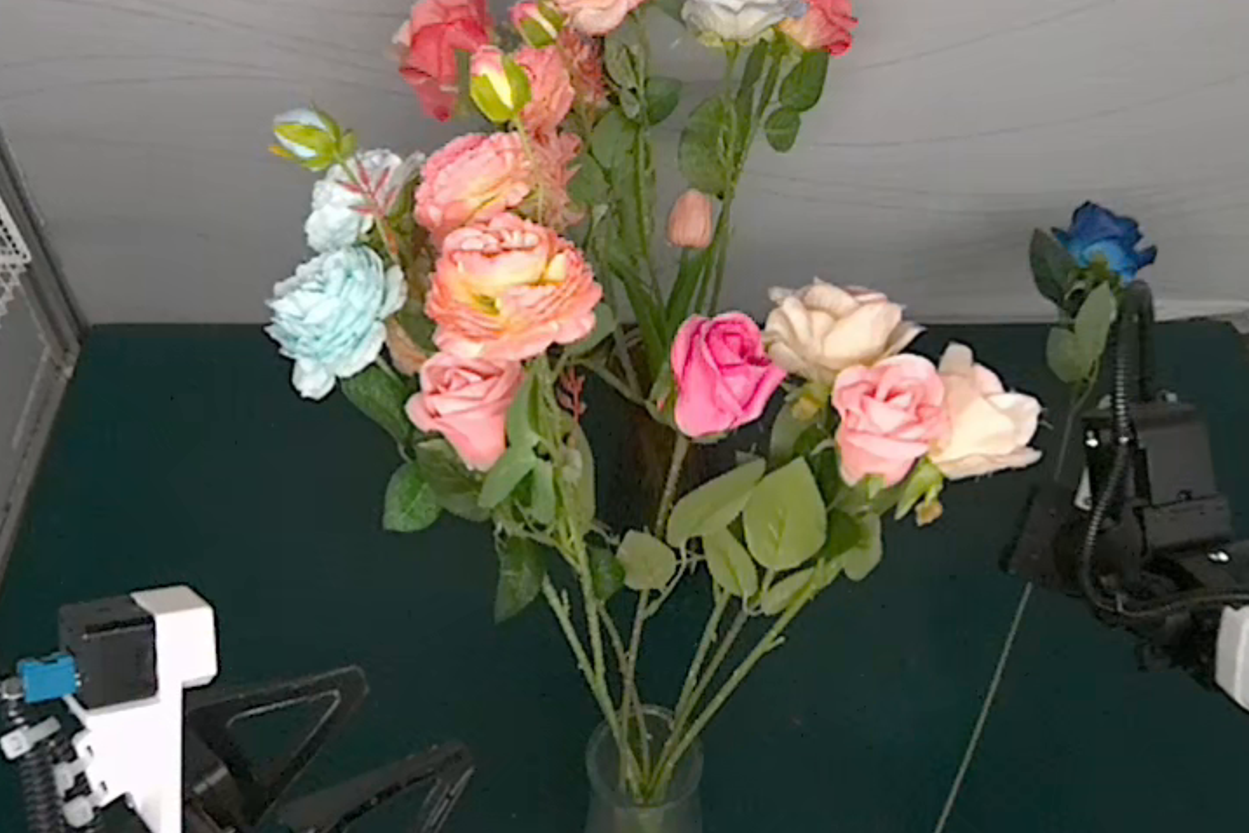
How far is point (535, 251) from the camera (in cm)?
56.7
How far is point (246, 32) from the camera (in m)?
1.044
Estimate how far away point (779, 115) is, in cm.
91.5
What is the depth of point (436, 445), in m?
0.620
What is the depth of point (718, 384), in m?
0.580
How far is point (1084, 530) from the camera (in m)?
0.789
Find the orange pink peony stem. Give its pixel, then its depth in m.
(506, 290), 0.558 m
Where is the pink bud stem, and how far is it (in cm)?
(690, 223), 90.3 cm
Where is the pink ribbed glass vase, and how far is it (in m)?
(619, 438), 0.678 m
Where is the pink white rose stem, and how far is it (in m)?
(891, 410), 0.591 m
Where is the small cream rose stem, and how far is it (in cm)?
(819, 326), 64.9 cm
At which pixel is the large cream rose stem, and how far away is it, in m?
(990, 431), 0.616 m
